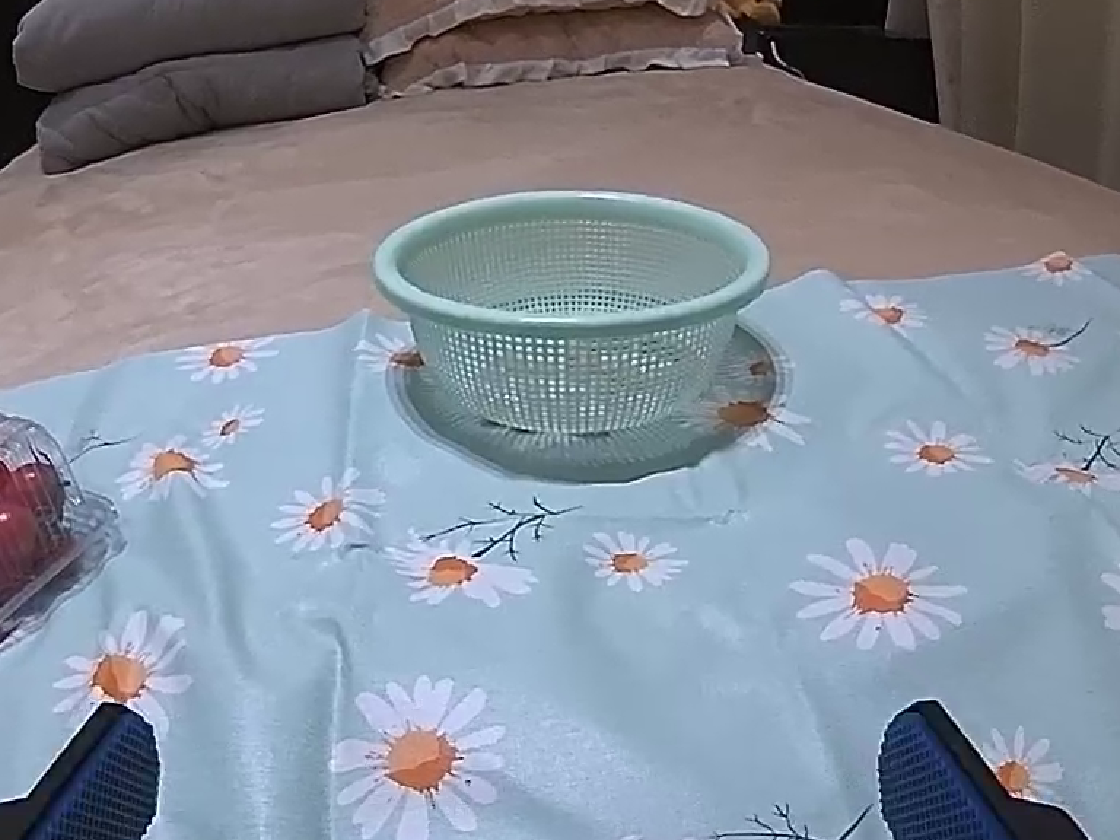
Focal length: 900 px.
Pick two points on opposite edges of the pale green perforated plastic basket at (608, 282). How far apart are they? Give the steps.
True span ≈ 15.1 cm
Edges: (407, 313), (737, 313)
Span in the image = 737 - 407 = 330 px
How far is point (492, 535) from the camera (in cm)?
38.0
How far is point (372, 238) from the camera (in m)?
0.738
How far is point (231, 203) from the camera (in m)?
0.906
